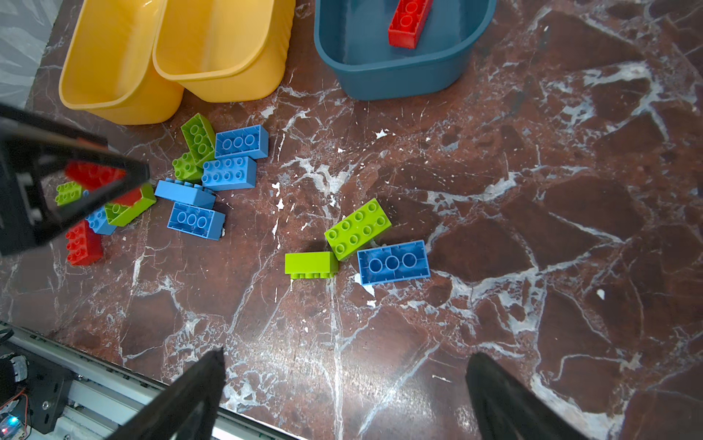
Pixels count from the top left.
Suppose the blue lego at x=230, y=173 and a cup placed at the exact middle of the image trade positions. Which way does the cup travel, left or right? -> left
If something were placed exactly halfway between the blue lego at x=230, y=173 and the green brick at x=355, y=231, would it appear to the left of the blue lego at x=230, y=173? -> no
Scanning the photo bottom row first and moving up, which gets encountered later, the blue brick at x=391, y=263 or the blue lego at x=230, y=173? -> the blue lego
